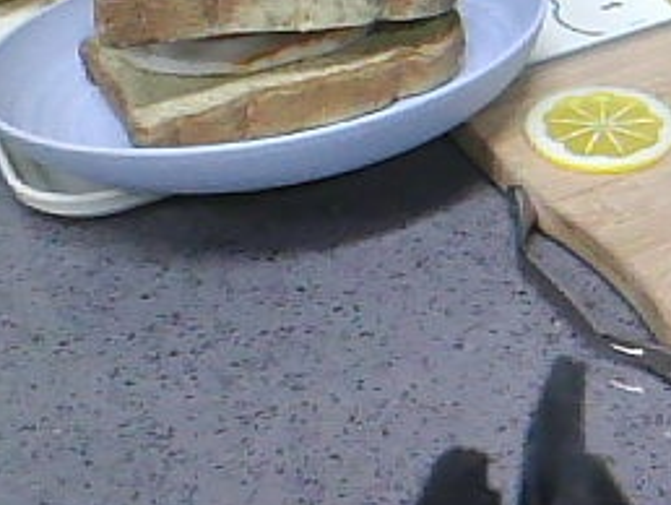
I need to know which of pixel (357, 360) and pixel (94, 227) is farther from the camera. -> The more distant is pixel (94, 227).
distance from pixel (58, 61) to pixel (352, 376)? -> Around 0.22 m.
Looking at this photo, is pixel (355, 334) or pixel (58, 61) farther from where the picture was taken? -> Farther: pixel (58, 61)
